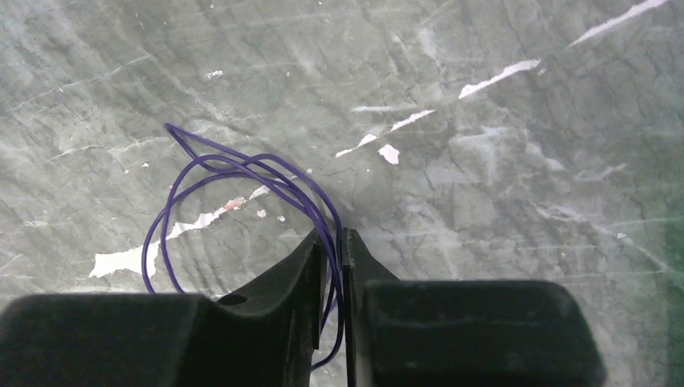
Need the closer of pixel x=402, y=80 and pixel x=640, y=299 to the camera. Answer: Pixel x=402, y=80
Need the camera-distance difference: pixel x=617, y=313 minus pixel x=235, y=18. Answer: 3.4 cm
pixel x=271, y=303 further from lens than pixel x=71, y=155
True or false? Answer: False
From the viewpoint of this shot, is pixel x=431, y=193 under 8 cm away? True or false? Answer: False
Not the pixel distance, the real one: how far is pixel x=402, y=80 from pixel x=617, y=313? Answer: 14.6 cm
